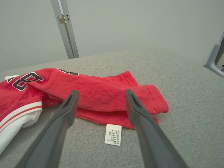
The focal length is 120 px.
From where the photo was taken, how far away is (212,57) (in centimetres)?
92.3

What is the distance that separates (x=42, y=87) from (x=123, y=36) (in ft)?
2.167

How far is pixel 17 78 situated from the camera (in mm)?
212

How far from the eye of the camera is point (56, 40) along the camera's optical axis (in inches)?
26.20

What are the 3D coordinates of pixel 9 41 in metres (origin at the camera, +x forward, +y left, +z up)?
(0.602, 0.611, 0.255)

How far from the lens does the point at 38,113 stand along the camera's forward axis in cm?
18.9

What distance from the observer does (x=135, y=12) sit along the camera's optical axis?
26.77 inches

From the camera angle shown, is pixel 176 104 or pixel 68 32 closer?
pixel 176 104

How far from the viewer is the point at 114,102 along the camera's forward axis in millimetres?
203

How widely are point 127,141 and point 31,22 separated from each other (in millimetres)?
755

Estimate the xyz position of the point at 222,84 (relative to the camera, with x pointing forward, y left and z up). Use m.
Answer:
(0.295, -0.260, -0.002)

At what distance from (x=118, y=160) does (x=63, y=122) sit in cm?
13.5

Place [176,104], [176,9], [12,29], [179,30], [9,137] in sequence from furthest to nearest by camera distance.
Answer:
[179,30]
[176,9]
[12,29]
[176,104]
[9,137]

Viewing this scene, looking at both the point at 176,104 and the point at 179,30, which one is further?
the point at 179,30

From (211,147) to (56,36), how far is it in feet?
2.536

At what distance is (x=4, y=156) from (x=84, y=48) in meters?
0.673

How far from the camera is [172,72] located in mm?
335

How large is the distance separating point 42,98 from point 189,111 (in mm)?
279

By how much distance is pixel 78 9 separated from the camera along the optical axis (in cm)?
60.6

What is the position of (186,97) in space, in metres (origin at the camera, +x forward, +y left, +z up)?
(0.261, -0.155, -0.028)

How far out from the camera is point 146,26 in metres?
0.737

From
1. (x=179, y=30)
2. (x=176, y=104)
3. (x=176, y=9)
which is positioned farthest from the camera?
(x=179, y=30)

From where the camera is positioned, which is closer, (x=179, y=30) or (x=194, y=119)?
(x=194, y=119)
